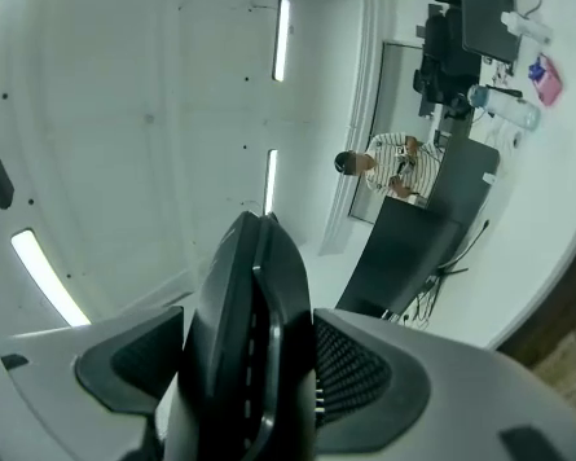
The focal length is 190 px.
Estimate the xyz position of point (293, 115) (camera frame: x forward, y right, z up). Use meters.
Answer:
(3.596, 0.176, 2.283)

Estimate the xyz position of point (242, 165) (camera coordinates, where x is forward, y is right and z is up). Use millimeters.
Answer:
(3164, -751, 1124)

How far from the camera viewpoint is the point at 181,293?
3.182 metres

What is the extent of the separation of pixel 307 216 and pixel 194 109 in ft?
10.834

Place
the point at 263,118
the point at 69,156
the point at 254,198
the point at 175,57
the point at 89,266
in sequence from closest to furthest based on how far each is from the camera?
the point at 69,156 → the point at 175,57 → the point at 89,266 → the point at 263,118 → the point at 254,198

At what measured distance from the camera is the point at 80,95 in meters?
0.905

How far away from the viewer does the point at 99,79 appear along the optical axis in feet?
3.189

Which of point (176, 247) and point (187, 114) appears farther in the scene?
point (176, 247)

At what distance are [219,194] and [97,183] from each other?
1.808 m

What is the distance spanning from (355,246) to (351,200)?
106.0 centimetres

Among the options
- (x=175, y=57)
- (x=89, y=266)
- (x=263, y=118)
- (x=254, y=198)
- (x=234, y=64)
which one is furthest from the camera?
(x=254, y=198)

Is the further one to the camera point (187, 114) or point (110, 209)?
point (187, 114)

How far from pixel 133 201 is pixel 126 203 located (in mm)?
101

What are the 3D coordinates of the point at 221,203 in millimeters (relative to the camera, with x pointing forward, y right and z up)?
(3125, -1099, 446)

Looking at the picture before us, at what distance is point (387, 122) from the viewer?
3248 mm

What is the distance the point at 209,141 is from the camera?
2.402 m

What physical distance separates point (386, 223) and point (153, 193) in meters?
2.438

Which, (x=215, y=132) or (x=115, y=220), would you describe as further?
(x=215, y=132)

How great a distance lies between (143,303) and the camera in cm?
250.3

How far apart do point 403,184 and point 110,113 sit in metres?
2.715

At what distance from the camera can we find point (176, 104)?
5.594 feet

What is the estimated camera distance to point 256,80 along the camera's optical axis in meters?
2.592

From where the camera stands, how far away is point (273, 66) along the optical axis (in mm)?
2100
